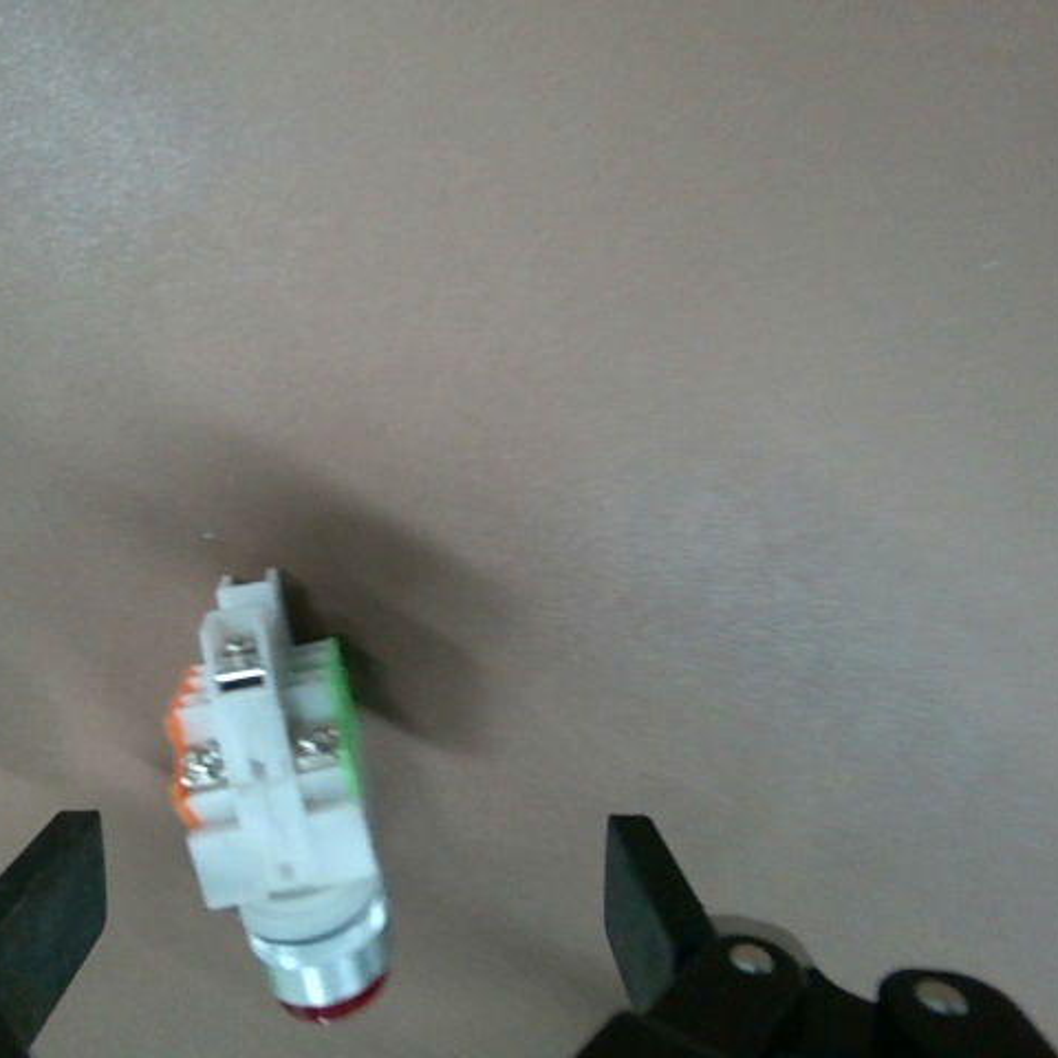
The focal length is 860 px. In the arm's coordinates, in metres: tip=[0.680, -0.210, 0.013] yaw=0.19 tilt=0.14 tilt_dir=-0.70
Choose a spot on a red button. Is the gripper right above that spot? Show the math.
Red button: pixel (276, 814)
Spot straight below the gripper: (354, 861)
Error right in the picture: about -0.013 m
Error up in the picture: about 0.020 m
Picture right, in the arm's axes = (cos(yaw), sin(yaw)) = (cos(0.19), sin(0.19)) = (0.982, 0.189)
Picture up, in the arm's axes = (-sin(yaw), cos(yaw)) = (-0.189, 0.982)
Move = error right * picture right + error up * picture up = -0.013 * (0.982, 0.189) + 0.020 * (-0.189, 0.982) = (-0.017, 0.017) m
New position = tip + move = (0.680, -0.210) + (-0.017, 0.017) = (0.663, -0.193) m
Length of the move = sqrt((-0.017)^2 + 0.017^2) = 0.024 m
Lined up (within 0.02 m)? 0.024 >= 0.02, so no
